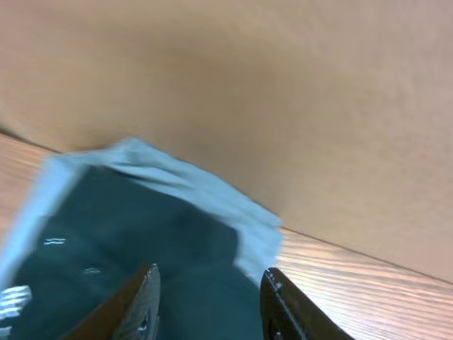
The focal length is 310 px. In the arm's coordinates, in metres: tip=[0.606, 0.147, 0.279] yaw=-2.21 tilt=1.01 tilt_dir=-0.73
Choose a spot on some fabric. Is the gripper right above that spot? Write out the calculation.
Fabric: at (153, 169)
Going straight down, the gripper lands at: (179, 327)
Offset right in the picture ≈ -0.036 m
Offset up in the picture ≈ 0.146 m
Picture right, in the arm's axes = (cos(yaw), sin(yaw)) = (cos(-2.21), sin(-2.21)) = (-0.597, -0.803)
Picture up, in the arm's axes = (-sin(yaw), cos(yaw)) = (0.803, -0.597)
Move = offset right · picture right + offset up · picture up = -0.036 · (-0.597, -0.803) + 0.146 · (0.803, -0.597) = (0.139, -0.058) m
Target = tip + move = (0.606, 0.147) + (0.139, -0.058) = (0.745, 0.089) m
Length of the move = √(0.139² + (-0.058)²) = 0.151 m
Lined up (within 0.02 m)? 0.151 ≥ 0.02, so no
